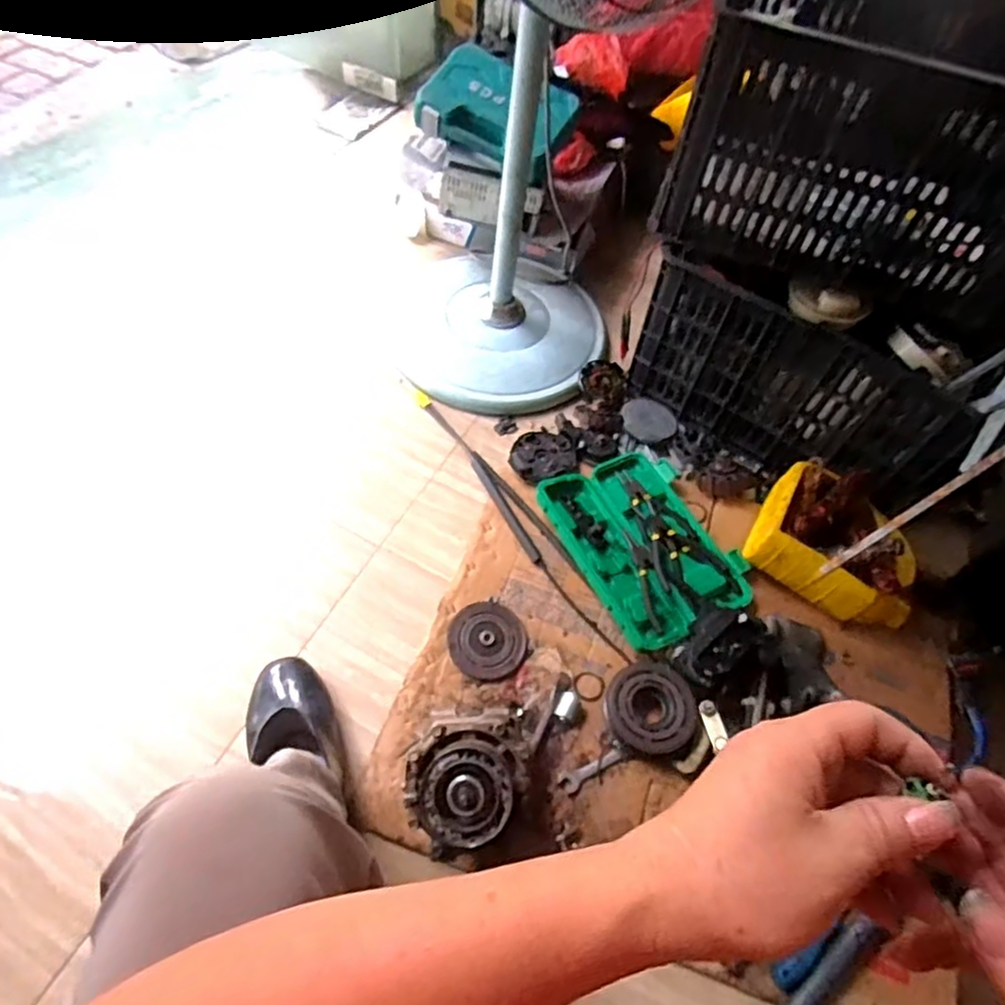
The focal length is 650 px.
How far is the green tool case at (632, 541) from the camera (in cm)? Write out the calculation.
Edge pixels: (565, 474), (681, 644)
Real size: about 30.2 cm
Size in the image = sqrt((681 - 565)^2 + (644 - 474)^2) = 206 px
Depth = focal length * real size / size in the image = 650 * 30.2 / 206 = 95.3 cm
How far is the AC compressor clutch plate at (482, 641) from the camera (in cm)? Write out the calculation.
Edge pixels: (487, 600), (487, 683)
Real size: about 11.1 cm
Size in the image = 683 - 600 = 83 px
Depth = focal length * real size / size in the image = 650 * 11.1 / 83 = 86.9 cm
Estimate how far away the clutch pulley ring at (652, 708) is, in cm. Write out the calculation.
Edge pixels: (652, 660), (652, 758)
Real size: about 12.3 cm
Size in the image = 758 - 660 = 98 px
Depth = focal length * real size / size in the image = 650 * 12.3 / 98 = 81.6 cm
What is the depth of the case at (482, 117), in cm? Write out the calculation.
Edge pixels: (428, 78), (563, 144)
Real size: about 26.3 cm
Size in the image = sqrt((563 - 428)^2 + (144 - 78)^2) = 150 px
Depth = focal length * real size / size in the image = 650 * 26.3 / 150 = 114.0 cm
